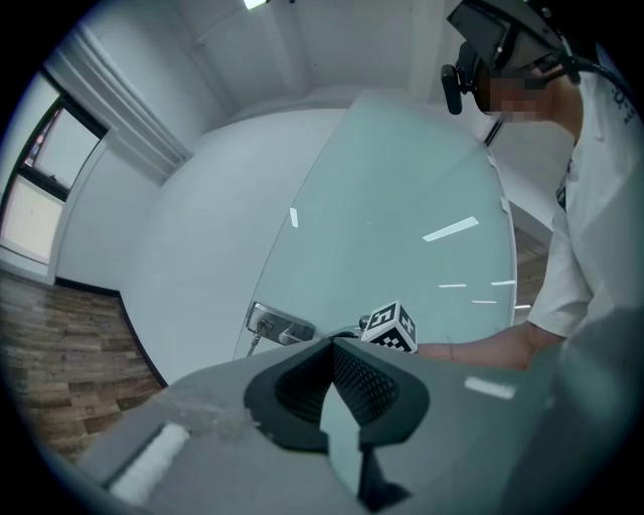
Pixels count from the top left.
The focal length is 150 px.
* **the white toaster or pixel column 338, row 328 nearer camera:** Can't see any white toaster
* **depth to the handle plate:** 34 centimeters
